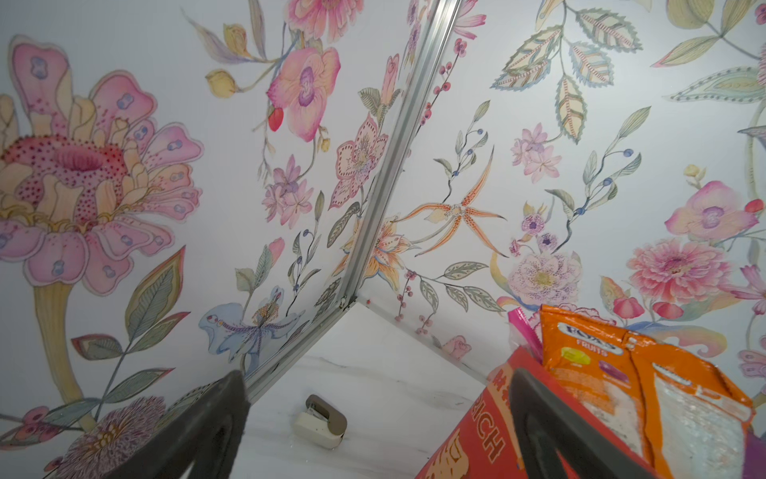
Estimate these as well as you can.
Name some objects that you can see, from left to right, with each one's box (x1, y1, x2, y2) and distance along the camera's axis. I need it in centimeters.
red cardboard box: [416, 348, 652, 479]; 19.0 cm
orange snack bag: [541, 305, 652, 464]; 17.5 cm

